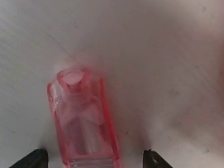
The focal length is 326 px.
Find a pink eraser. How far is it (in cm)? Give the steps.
Pixel: (85, 135)
Edge pixels: (58, 148), (115, 136)
Apparent size = √((115 − 58)² + (148 − 136)²) = 58 px
Actual size ≈ 2.4 cm
Distance = focal length × actual size ÷ apparent size = 326 × 2.4 ÷ 58 = 13.5 cm
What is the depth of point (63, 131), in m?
0.130
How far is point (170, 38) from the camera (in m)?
0.111
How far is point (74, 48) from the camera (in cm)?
11.3
